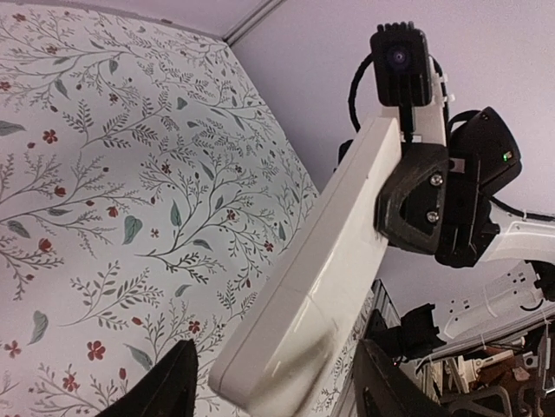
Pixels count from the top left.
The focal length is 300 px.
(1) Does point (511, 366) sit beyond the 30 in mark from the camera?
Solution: Yes
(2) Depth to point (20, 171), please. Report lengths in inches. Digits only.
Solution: 7.5
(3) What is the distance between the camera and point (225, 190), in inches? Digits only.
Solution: 15.9
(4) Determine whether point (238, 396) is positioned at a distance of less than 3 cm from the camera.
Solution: No
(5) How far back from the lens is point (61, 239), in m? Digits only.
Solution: 0.203
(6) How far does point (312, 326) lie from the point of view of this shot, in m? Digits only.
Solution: 0.082
